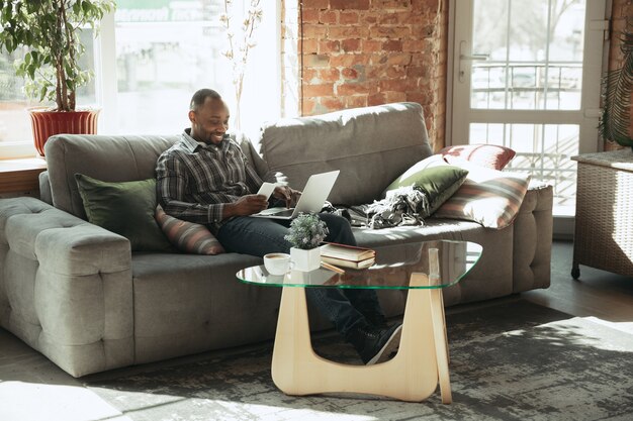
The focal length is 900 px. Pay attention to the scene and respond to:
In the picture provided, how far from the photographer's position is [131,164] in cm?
416

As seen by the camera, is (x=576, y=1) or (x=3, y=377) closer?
(x=3, y=377)

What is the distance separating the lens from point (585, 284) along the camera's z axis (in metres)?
4.90

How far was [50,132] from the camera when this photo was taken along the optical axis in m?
4.48

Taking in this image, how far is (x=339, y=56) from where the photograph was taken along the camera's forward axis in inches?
210

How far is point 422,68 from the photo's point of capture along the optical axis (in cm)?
559

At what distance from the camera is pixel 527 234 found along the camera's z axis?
15.1ft

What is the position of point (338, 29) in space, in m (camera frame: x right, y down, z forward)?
(0.13, -1.06, 5.31)

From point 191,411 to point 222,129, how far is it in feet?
4.75

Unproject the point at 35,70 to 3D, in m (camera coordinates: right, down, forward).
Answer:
(-1.43, -0.71, 4.60)

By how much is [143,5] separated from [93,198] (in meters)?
1.74

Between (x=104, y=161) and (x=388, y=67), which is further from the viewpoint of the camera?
(x=388, y=67)

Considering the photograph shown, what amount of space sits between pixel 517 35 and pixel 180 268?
3091mm

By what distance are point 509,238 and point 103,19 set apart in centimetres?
249

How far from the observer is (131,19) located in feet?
17.1

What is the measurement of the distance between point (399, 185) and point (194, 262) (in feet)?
4.48

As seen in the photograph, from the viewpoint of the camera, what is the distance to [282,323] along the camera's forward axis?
10.8 ft

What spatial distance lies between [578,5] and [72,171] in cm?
339

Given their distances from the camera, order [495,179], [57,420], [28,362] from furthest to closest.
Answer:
1. [495,179]
2. [28,362]
3. [57,420]

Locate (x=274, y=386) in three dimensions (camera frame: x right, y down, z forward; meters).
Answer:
(-0.16, 0.67, 3.44)

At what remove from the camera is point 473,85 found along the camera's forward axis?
19.3ft

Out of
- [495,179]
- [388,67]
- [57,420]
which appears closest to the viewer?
[57,420]

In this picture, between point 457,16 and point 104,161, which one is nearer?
point 104,161
